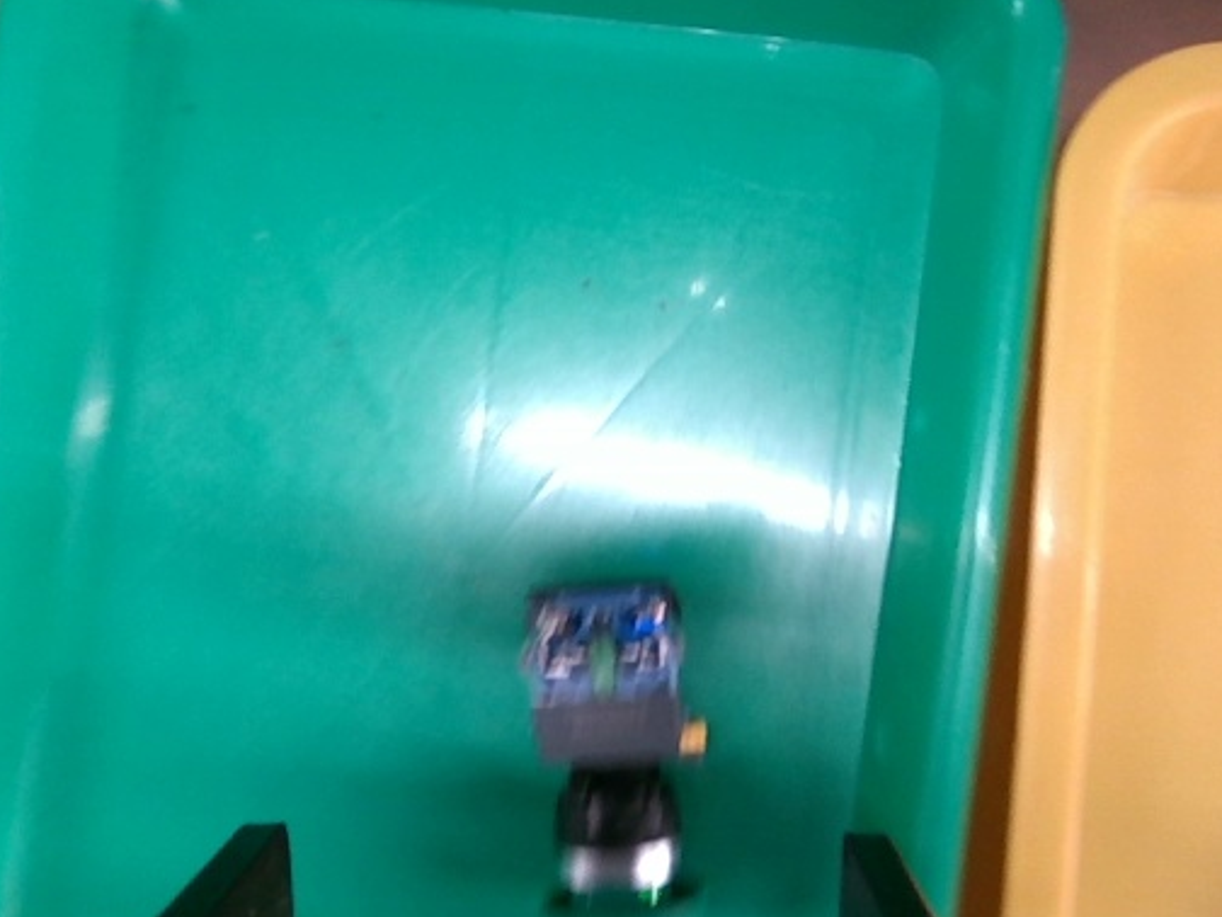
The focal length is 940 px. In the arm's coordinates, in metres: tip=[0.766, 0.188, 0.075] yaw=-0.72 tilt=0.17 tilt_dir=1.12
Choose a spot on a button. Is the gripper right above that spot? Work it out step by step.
Button: at (612, 741)
Going straight down, the gripper lands at: (597, 787)
Gap right in the picture ≈ 0.004 m
Gap up in the picture ≈ 0.010 m
Picture right, in the arm's axes = (cos(yaw), sin(yaw)) = (cos(-0.72), sin(-0.72)) = (0.752, -0.659)
Picture up, in the arm's axes = (-sin(yaw), cos(yaw)) = (0.659, 0.752)
Move = gap right × picture right + gap up × picture up = 0.004 × (0.752, -0.659) + 0.010 × (0.659, 0.752) = (0.010, 0.005) m
New position = tip + move = (0.766, 0.188) + (0.010, 0.005) = (0.776, 0.193) m
Length of the move = √(0.010² + 0.005²) = 0.011 m
Lined up (within 0.02 m)? 0.011 < 0.02, so yes
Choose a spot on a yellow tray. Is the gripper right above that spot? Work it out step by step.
Yellow tray: at (1213, 534)
Going straight down, the gripper lands at: (597, 787)
Gap right in the picture ≈ 0.153 m
Gap up in the picture ≈ 0.056 m
Picture right, in the arm's axes = (cos(yaw), sin(yaw)) = (cos(-0.72), sin(-0.72)) = (0.752, -0.659)
Picture up, in the arm's axes = (-sin(yaw), cos(yaw)) = (0.659, 0.752)
Move = gap right × picture right + gap up × picture up = 0.153 × (0.752, -0.659) + 0.056 × (0.659, 0.752) = (0.152, -0.059) m
New position = tip + move = (0.766, 0.188) + (0.152, -0.059) = (0.918, 0.129) m
Length of the move = √(0.152² + (-0.059)²) = 0.163 m
Lined up (within 0.02 m)? 0.163 ≥ 0.02, so no
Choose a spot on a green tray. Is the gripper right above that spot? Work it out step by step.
Green tray: at (338, 292)
Going straight down, the gripper lands at: (597, 787)
Gap right in the picture ≈ -0.068 m
Gap up in the picture ≈ 0.121 m
Picture right, in the arm's axes = (cos(yaw), sin(yaw)) = (cos(-0.72), sin(-0.72)) = (0.752, -0.659)
Picture up, in the arm's axes = (-sin(yaw), cos(yaw)) = (0.659, 0.752)
Move = gap right × picture right + gap up × picture up = -0.068 × (0.752, -0.659) + 0.121 × (0.659, 0.752) = (0.029, 0.136) m
New position = tip + move = (0.766, 0.188) + (0.029, 0.136) = (0.795, 0.324) m
Length of the move = √(0.029² + 0.136²) = 0.139 m
Lined up (within 0.02 m)? 0.139 ≥ 0.02, so no
